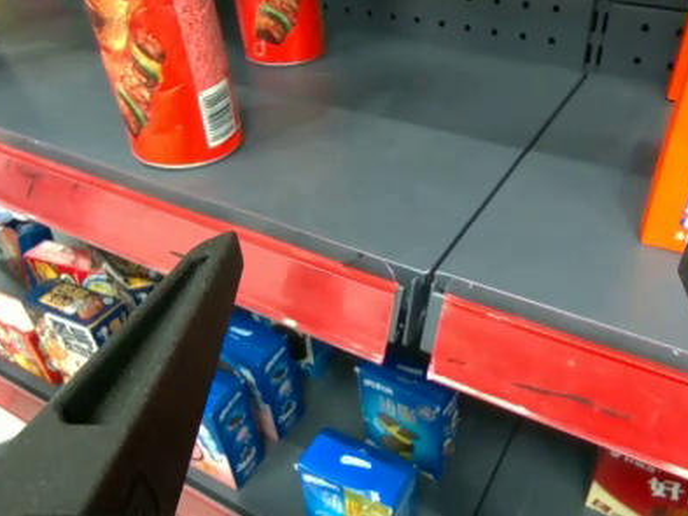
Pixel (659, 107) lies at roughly 40.4cm from the camera.
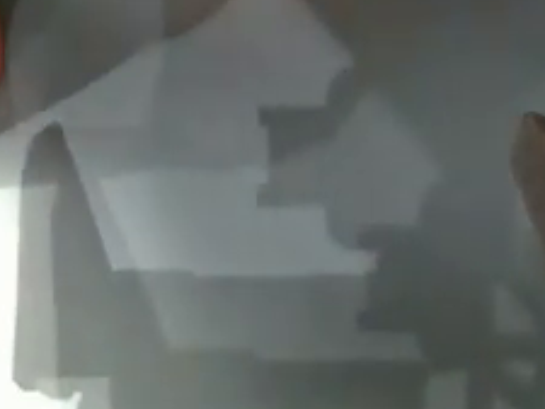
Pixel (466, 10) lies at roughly 23.3cm from the camera.
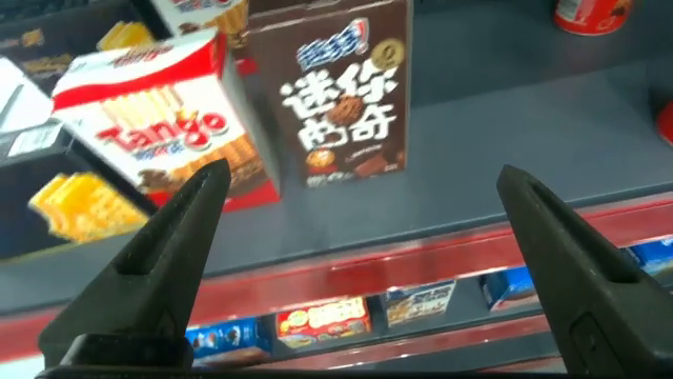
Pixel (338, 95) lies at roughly 22.1cm from the camera.
